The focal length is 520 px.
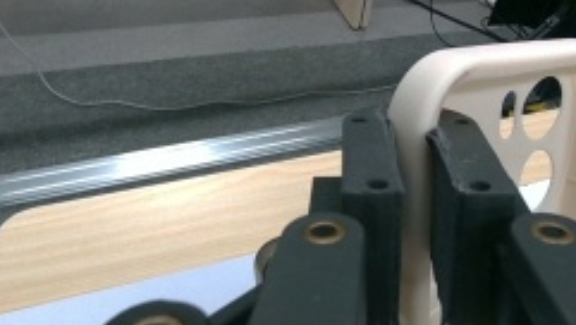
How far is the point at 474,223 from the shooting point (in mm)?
75

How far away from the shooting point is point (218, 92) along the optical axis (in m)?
1.578

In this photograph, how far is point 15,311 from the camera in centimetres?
34.1

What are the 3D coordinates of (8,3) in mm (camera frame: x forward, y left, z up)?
(1899, 957, 555)

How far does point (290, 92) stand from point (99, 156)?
0.555 metres

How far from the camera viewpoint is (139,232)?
409 mm

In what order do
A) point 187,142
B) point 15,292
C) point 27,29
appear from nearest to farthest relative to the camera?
point 15,292, point 187,142, point 27,29

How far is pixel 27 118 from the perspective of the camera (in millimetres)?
1485

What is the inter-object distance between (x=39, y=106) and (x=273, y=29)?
762 mm

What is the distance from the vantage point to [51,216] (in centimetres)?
42.0

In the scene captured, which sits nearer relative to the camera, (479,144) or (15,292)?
(479,144)

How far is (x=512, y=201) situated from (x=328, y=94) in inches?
60.39

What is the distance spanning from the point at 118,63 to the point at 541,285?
67.98 inches

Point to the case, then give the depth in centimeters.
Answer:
(507,60), 11.8 centimeters

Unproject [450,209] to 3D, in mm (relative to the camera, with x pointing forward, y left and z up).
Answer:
(79, -25, -7)

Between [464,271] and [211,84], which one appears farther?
[211,84]

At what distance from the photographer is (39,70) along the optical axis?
5.340 feet

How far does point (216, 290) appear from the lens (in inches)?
14.01
